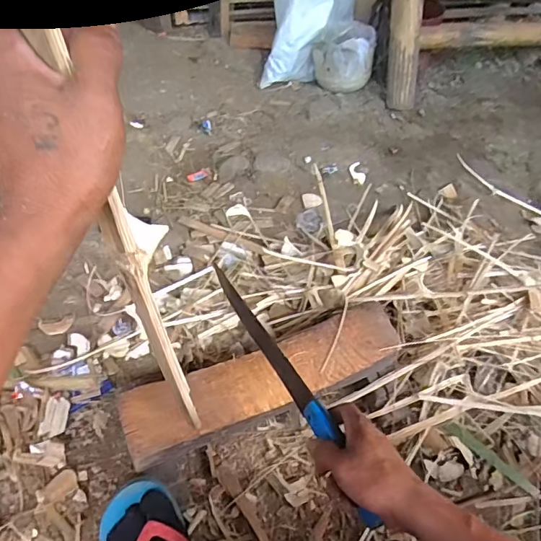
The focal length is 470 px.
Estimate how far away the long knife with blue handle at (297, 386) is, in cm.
56.2
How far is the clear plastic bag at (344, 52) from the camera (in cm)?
131.4
